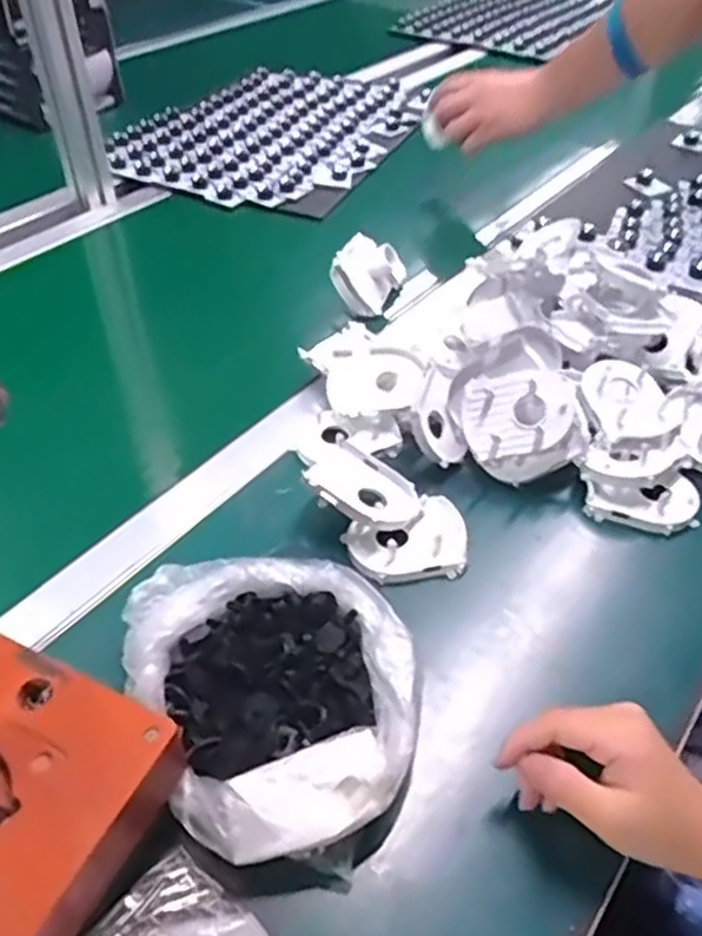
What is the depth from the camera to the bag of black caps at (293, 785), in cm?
43.9
